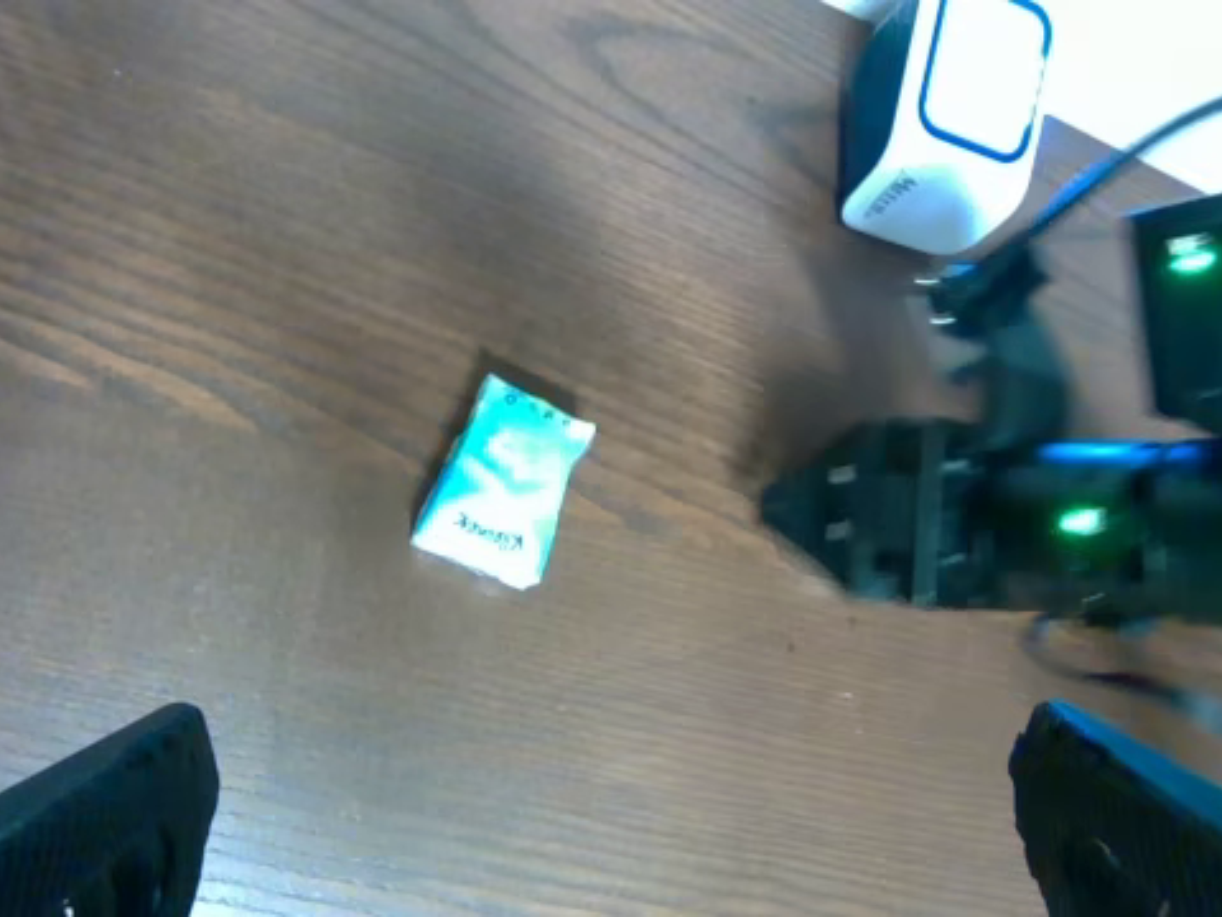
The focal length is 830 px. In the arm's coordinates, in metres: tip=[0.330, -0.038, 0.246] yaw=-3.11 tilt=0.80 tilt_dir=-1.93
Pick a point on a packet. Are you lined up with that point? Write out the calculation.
Packet: pixel (490, 513)
Going straight down, the gripper lands at: (365, 705)
Error right in the picture ≈ 0.038 m
Error up in the picture ≈ 0.074 m
Picture right, in the arm's axes = (cos(yaw), sin(yaw)) = (cos(-3.11), sin(-3.11)) = (-1.000, -0.032)
Picture up, in the arm's axes = (-sin(yaw), cos(yaw)) = (0.032, -1.000)
Move = error right × picture right + error up × picture up = 0.038 × (-1.000, -0.032) + 0.074 × (0.032, -1.000) = (-0.036, -0.075) m
Goal = tip + move = (0.330, -0.038) + (-0.036, -0.075) = (0.294, -0.113) m
Distance to move = √((-0.036)² + (-0.075)²) = 0.083 m
Lined up (within 0.02 m)? 0.083 ≥ 0.02, so no
